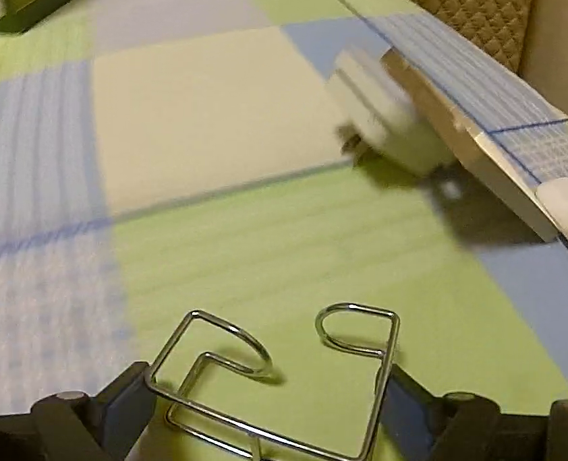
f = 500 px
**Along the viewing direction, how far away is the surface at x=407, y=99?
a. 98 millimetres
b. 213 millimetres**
b

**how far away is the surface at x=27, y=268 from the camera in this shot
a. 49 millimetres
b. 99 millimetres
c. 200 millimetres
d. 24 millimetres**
c

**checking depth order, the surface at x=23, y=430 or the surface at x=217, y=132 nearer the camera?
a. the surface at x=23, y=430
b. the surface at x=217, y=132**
a

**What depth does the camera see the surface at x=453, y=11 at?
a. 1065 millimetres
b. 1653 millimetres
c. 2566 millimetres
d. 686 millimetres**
d

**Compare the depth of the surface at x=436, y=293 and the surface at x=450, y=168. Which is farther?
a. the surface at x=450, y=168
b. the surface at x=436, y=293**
a

